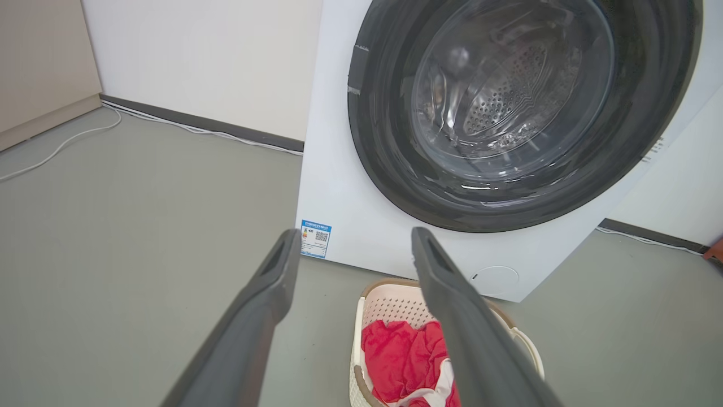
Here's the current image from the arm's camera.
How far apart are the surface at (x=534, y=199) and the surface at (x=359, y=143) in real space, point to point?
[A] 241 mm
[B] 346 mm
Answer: [B] 346 mm
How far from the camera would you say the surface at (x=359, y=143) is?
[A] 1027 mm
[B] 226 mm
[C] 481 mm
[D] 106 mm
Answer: [C] 481 mm
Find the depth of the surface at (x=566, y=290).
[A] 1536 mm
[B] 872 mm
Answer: [B] 872 mm
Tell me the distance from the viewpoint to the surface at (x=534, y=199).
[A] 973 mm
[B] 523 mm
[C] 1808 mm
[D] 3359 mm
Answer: [B] 523 mm
